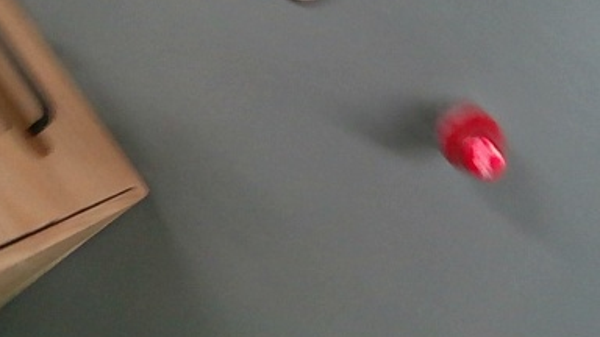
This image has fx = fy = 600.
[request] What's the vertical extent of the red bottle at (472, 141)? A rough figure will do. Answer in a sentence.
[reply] I'd say 5 in.
